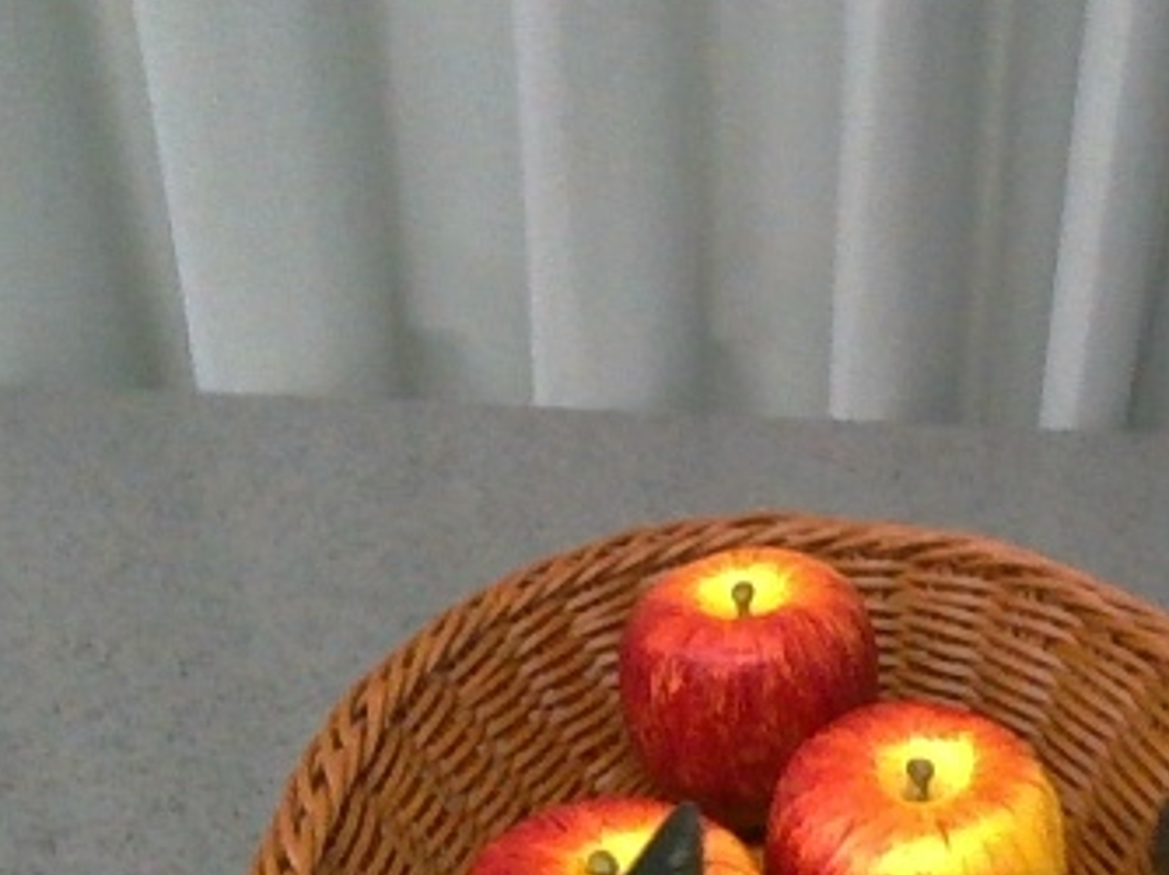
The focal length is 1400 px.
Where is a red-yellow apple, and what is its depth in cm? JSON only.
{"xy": [750, 645], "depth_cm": 34.5}
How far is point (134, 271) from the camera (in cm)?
69.6
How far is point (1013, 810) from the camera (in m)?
0.303
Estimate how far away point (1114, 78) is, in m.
0.576
